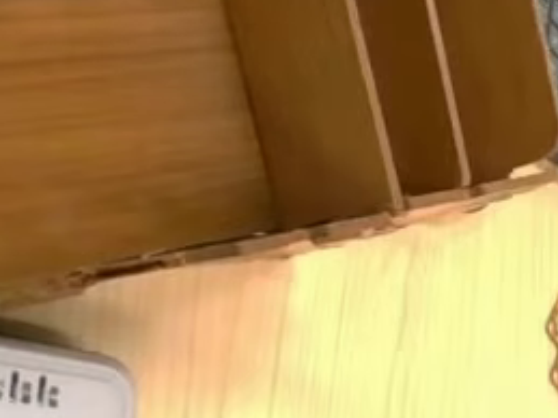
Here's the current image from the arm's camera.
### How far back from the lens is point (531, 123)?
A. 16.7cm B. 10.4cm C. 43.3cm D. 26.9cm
D.

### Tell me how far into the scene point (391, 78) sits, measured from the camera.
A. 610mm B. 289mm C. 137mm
B.

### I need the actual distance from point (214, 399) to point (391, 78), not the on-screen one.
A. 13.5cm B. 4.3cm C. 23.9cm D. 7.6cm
A.

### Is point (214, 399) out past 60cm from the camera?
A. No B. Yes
A.

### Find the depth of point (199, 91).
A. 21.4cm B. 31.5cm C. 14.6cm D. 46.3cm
B.

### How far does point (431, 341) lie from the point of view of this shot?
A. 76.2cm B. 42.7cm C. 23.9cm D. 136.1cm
B.

